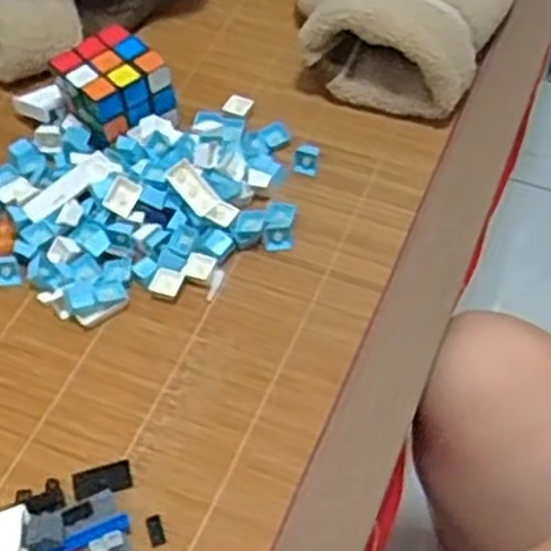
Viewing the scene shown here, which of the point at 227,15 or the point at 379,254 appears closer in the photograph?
the point at 379,254

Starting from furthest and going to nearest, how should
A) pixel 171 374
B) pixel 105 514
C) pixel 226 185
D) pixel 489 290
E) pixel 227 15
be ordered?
pixel 489 290 → pixel 227 15 → pixel 226 185 → pixel 171 374 → pixel 105 514

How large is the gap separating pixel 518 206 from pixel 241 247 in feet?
2.392

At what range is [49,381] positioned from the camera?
52.7 centimetres

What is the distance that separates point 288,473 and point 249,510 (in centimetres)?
3.1

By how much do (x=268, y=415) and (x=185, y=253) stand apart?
129 mm

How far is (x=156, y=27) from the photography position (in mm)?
722

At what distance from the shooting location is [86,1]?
71.4 cm

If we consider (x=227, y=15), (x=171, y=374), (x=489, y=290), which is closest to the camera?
(x=171, y=374)

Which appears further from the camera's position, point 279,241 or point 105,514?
point 279,241

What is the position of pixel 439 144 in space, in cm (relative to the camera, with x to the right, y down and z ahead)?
(12.3, -9.8, 62.8)

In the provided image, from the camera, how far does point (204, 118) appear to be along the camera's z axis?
2.100ft

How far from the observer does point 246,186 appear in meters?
0.591

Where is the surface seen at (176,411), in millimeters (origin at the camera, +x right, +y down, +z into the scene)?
(-58, 81, 510)

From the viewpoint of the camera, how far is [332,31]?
2.003ft

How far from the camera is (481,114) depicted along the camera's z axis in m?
0.714

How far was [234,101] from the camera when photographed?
2.129 ft

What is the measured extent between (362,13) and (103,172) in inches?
8.38

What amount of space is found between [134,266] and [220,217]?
6.6 centimetres

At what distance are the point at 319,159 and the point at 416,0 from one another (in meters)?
0.141

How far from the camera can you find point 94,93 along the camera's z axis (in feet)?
1.945

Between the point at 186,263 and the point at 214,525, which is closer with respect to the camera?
the point at 214,525

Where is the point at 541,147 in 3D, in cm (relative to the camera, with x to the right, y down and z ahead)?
(41.0, -19.9, 127.9)
